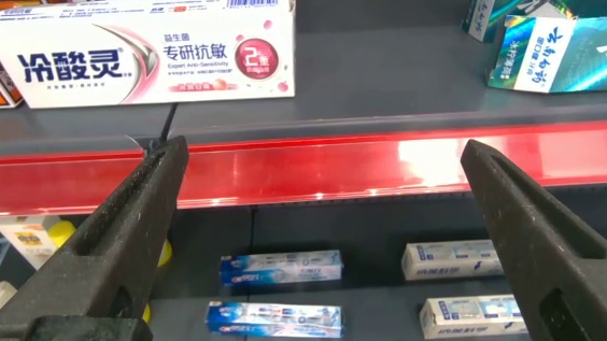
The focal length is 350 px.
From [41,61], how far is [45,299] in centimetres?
22.5

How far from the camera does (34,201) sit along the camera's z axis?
8.98 inches

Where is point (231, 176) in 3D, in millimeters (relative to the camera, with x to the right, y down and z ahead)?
(-47, 4, 230)

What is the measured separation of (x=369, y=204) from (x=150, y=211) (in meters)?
0.647

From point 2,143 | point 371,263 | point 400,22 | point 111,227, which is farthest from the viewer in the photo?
point 371,263

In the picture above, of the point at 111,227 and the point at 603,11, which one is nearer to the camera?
the point at 111,227

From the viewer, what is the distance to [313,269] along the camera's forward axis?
58.8 cm

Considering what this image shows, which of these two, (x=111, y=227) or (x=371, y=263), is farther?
(x=371, y=263)

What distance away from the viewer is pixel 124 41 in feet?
0.732

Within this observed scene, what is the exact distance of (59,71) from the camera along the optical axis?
9.19 inches

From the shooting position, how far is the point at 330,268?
0.589 metres

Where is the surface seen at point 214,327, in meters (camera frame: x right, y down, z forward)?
(-0.136, 0.240, 0.537)

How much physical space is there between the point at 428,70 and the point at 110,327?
0.273 meters

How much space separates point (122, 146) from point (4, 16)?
11.2cm

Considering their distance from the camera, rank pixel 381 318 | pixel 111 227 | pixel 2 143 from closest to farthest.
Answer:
pixel 111 227 → pixel 2 143 → pixel 381 318

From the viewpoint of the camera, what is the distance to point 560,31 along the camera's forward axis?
0.738 feet

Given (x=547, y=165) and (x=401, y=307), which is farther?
(x=401, y=307)

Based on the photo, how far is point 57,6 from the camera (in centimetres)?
22.9

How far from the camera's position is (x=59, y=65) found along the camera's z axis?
23.1cm

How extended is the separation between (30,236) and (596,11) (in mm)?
723

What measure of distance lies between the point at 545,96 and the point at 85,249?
0.280m

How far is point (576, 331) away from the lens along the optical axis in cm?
7.7

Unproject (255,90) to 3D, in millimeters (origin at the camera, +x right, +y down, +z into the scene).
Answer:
(-34, -56, 248)
